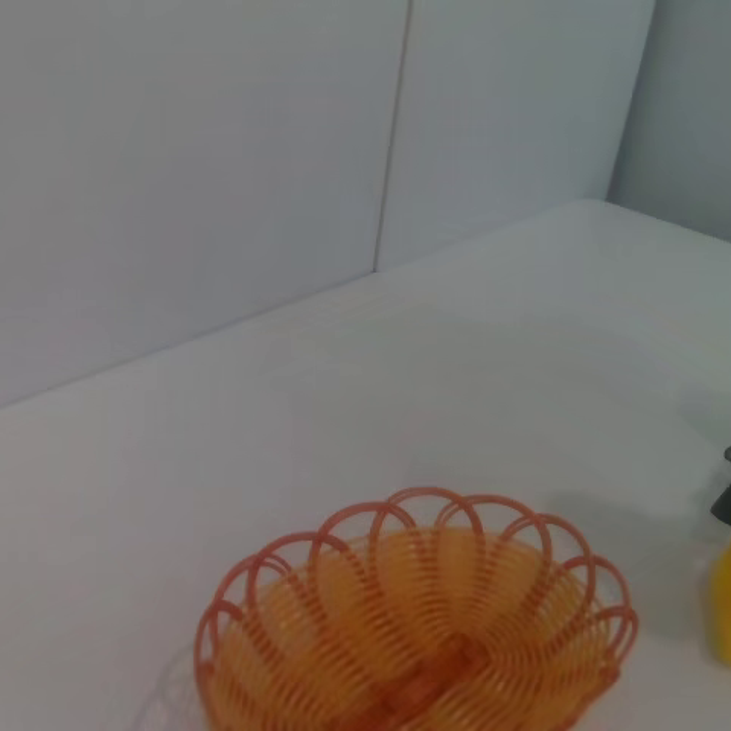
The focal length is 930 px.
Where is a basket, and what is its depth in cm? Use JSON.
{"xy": [442, 625], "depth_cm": 37.7}
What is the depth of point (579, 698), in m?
0.328
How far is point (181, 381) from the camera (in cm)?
55.8
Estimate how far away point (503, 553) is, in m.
0.393
